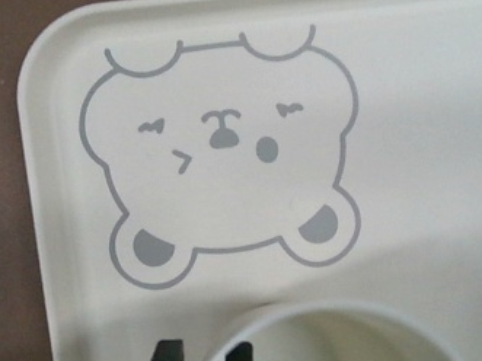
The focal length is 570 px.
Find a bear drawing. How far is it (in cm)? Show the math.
Location: (223, 156)
Endpoints: (104, 171), (349, 137)
Apparent size = √((349 − 104)² + (171 − 137)²) = 247 px
True size ≈ 9.2 cm
Depth = focal length × true size / apparent size = 570 × 9.2 / 247 = 21.2 cm
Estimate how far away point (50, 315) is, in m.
0.199
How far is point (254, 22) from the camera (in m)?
0.210
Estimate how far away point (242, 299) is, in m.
0.212
